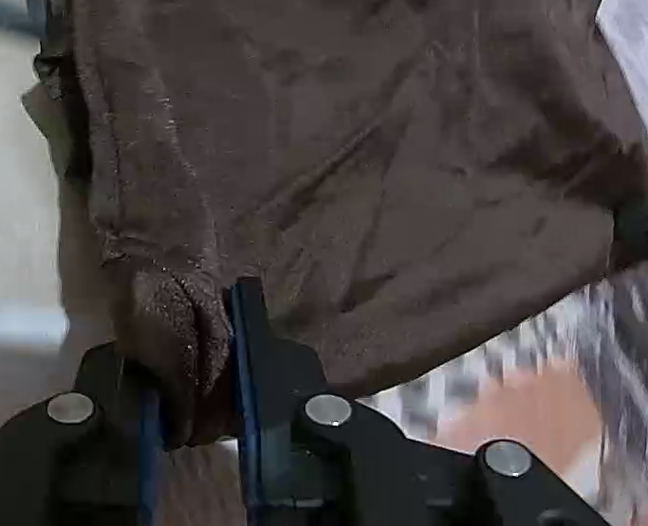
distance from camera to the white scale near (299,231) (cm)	Not in the image
